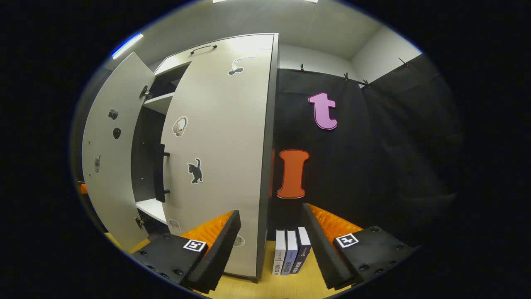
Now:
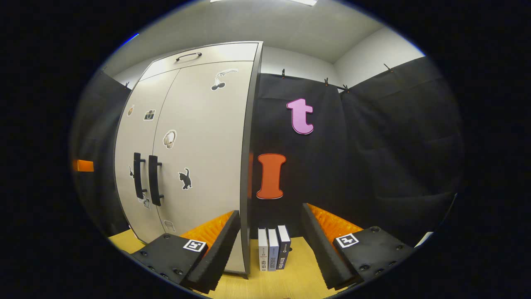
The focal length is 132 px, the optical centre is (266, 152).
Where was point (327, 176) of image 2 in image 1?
[351, 175]
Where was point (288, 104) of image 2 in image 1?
[309, 99]
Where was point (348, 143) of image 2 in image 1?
[372, 139]
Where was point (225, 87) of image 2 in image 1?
[244, 72]
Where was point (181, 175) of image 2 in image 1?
[191, 167]
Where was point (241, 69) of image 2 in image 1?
[259, 56]
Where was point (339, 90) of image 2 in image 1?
[360, 85]
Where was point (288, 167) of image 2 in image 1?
[311, 165]
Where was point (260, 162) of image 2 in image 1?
[281, 159]
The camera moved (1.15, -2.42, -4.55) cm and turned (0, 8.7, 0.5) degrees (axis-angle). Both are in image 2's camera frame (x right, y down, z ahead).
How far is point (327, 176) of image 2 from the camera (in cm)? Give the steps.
Match in image 1: (351, 175)
Lens distortion: too large to triangulate
Depth ≈ 75.1 cm
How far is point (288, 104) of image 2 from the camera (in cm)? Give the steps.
Match in image 1: (309, 99)
Lens distortion: too large to triangulate
Depth ≈ 80.4 cm
